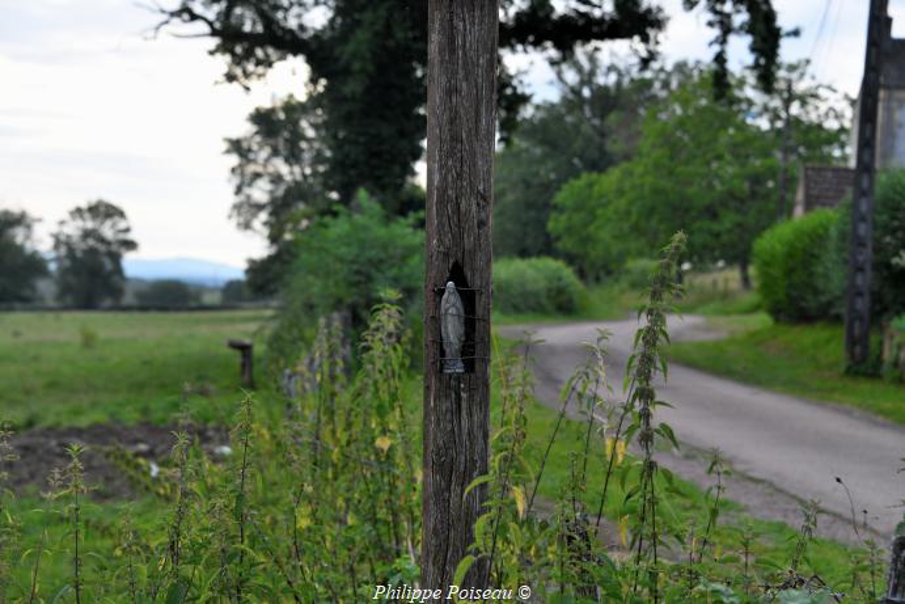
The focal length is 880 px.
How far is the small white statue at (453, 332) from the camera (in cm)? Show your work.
Edges: (451, 281), (453, 373)
Actual size ≈ 38.7 cm
Size in pixels = √((453 - 451)² + (373 - 281)²) = 92 px
Depth = focal length · actual size / size in pixels = 880 · 38.7 / 92 = 370.2 cm
